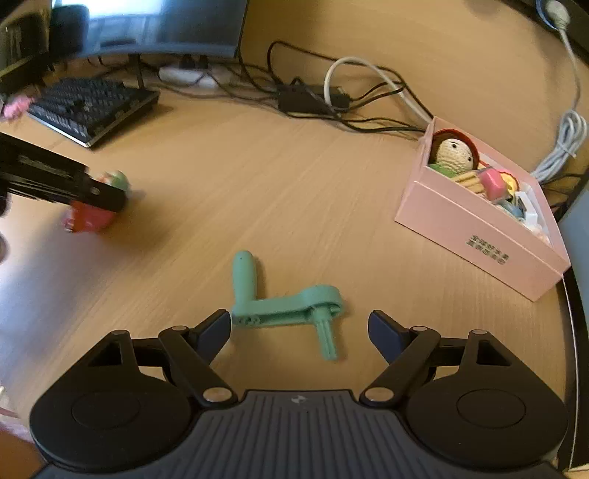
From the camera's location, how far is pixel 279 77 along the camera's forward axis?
0.43 m

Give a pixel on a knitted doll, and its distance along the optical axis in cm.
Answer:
(454, 153), 27.4 cm

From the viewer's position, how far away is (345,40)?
0.34 metres

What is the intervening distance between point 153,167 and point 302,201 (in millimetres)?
168

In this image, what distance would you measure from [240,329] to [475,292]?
210 millimetres

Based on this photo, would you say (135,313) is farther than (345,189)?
No

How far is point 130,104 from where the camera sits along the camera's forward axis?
289 millimetres

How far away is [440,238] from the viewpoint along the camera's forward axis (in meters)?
0.25

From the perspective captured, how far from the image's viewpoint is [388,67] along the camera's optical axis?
34.4cm

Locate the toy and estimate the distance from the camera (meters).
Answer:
(94,210), 0.164 meters

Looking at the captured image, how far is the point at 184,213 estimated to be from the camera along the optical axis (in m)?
0.22

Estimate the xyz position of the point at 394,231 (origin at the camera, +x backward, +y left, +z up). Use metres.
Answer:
(-0.253, -0.090, 0.020)

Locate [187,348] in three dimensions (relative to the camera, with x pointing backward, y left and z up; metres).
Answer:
(-0.077, 0.035, -0.030)

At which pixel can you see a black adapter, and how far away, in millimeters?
(302, 99), 372 millimeters

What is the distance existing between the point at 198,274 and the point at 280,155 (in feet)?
0.58

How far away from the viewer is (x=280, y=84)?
1.273 ft

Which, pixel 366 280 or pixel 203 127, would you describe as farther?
pixel 203 127

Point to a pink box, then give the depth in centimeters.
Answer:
(482,228), 21.4 centimeters

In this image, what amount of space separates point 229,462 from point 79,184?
180 millimetres

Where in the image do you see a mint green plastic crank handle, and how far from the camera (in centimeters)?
(279,306), 16.6 centimeters

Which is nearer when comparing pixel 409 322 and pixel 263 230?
pixel 409 322

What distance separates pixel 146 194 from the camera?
231 mm
